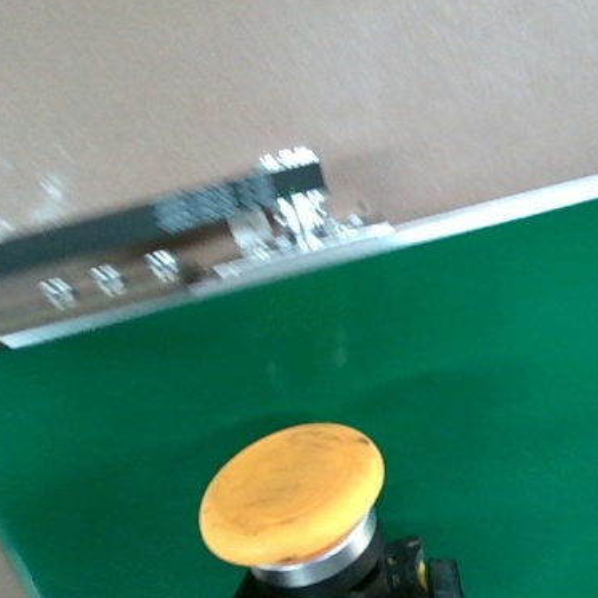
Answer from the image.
Input: Give your best guess for how wide the yellow-orange button is. Give it in centimeters.
Output: 3.8
